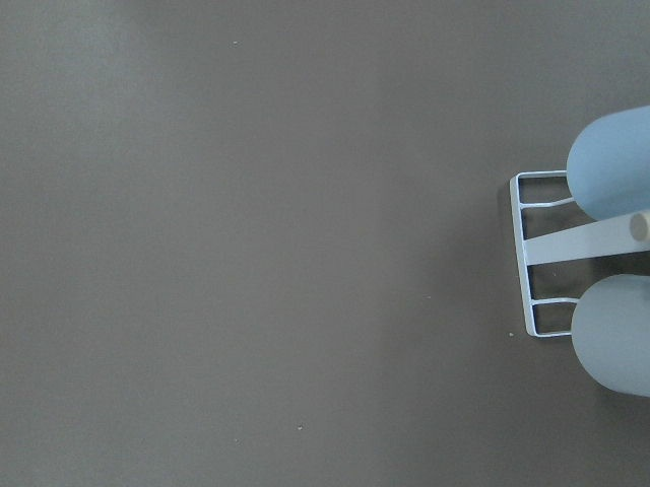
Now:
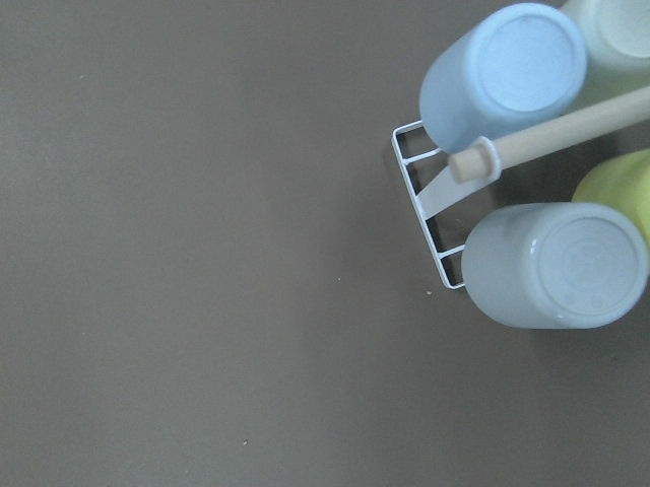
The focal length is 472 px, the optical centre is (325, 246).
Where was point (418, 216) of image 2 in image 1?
[519, 260]
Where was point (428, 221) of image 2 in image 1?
[528, 267]
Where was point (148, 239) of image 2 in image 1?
[259, 212]
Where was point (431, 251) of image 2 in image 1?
[522, 295]
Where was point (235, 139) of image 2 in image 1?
[364, 142]
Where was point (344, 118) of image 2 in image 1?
[471, 150]
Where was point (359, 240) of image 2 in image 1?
[456, 267]
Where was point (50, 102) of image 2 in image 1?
[200, 61]
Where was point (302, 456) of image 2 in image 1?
[351, 457]
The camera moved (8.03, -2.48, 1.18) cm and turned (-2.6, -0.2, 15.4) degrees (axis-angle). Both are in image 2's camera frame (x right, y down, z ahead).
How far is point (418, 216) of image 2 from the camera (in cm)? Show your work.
Same point in image 1: (519, 260)
Lens distortion: small
Corrected for the turn = (519, 260) rotated by (2.6, 0.2, -15.4) degrees = (515, 186)
Shift in x = 515 - 418 = 97 px
Pixels from centre = 515 - 325 = 190 px
Depth = (focal length * move right - pixels from centre * move ahead) / shift = (472 * 8.03 - 190 * 1.18) / 97 = (3790.16 - 224.2) / 97 = 3565.96 / 97 = 36.8 cm
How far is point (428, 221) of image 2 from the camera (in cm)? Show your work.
Same point in image 1: (528, 267)
Lens distortion: small
Corrected for the turn = (528, 267) rotated by (2.6, 0.2, -15.4) degrees = (526, 191)
Shift in x = 526 - 428 = 98 px
Pixels from centre = 526 - 325 = 201 px
Depth = (focal length * move right - pixels from centre * move ahead) / shift = (472 * 8.03 - 201 * 1.18) / 98 = (3790.16 - 237.18) / 98 = 3552.98 / 98 = 36.3 cm
